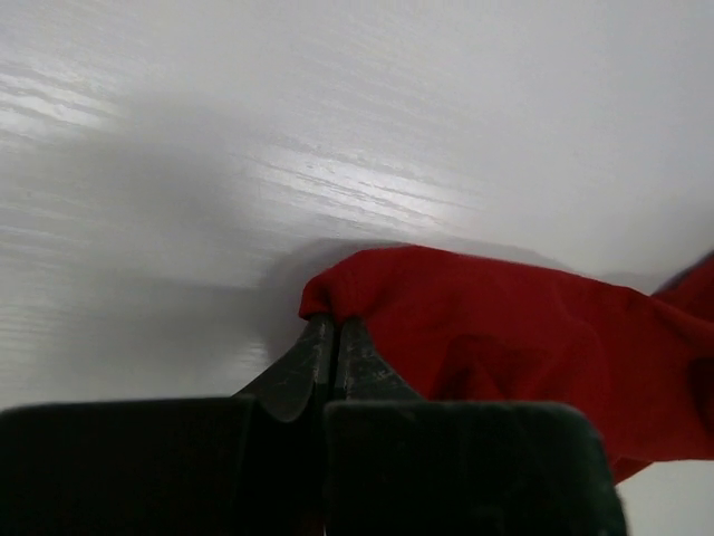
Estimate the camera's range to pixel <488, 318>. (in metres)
0.183 m
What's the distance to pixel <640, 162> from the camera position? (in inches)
9.2 in
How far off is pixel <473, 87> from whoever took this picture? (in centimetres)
17.5 cm
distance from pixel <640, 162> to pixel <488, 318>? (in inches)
5.3 in
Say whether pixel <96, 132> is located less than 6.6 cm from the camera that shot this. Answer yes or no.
No
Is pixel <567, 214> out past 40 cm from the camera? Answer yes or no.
No
